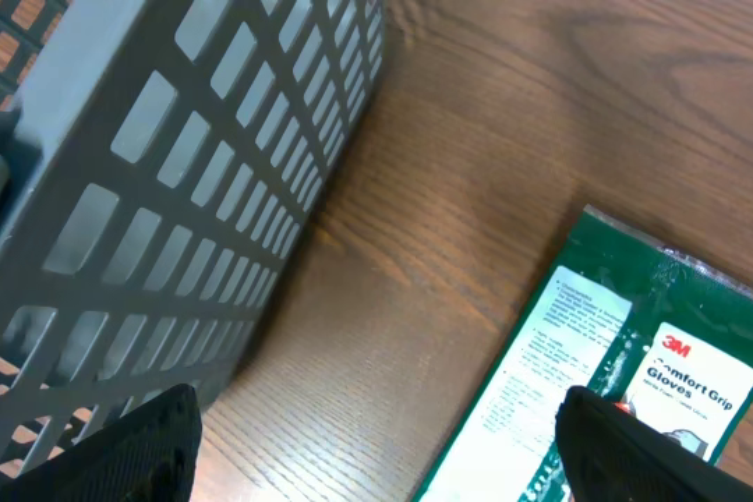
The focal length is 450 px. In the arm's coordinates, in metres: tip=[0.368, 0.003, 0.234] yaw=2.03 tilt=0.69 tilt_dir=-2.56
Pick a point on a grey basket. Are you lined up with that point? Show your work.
Grey basket: at (190, 99)
Where the gripper would land if lowered vertically: (403, 374)
Gap right in the image ≈ -0.065 m
Gap up in the image ≈ 0.096 m
Image right, in the arm's axes = (cos(yaw), sin(yaw)) = (cos(2.03), sin(2.03)) = (-0.443, 0.896)
Image up, in the arm's axes = (-sin(yaw), cos(yaw)) = (-0.896, -0.443)
Move = gap right × image right + gap up × image up = -0.065 × (-0.443, 0.896) + 0.096 × (-0.896, -0.443) = (-0.057, -0.101) m
Target = tip + move = (0.368, 0.003) + (-0.057, -0.101) = (0.311, -0.098) m
Distance to move = √((-0.057)² + (-0.101)²) = 0.116 m
Lined up (within 0.02 m)? 0.116 ≥ 0.02, so no
